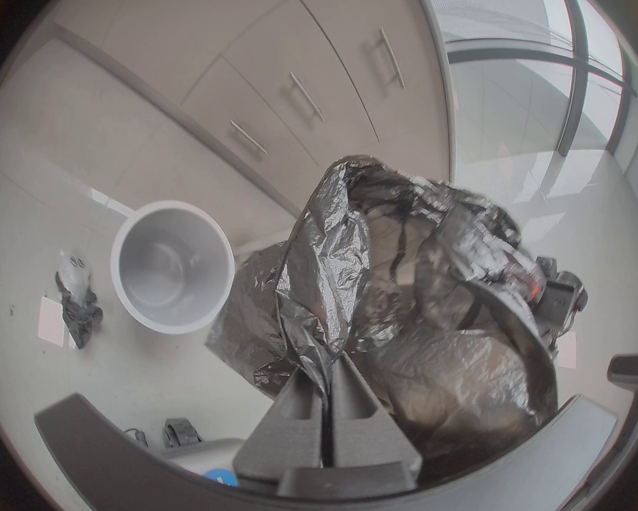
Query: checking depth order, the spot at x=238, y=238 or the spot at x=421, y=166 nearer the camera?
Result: the spot at x=421, y=166
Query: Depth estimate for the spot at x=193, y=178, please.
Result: around 52.7 cm
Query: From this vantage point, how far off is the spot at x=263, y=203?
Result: around 81.9 cm
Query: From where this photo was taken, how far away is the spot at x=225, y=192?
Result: around 64.3 cm
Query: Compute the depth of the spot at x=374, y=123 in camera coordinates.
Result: around 43.8 cm
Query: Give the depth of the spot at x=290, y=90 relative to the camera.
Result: around 36.6 cm
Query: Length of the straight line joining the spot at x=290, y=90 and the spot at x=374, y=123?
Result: around 24.9 cm
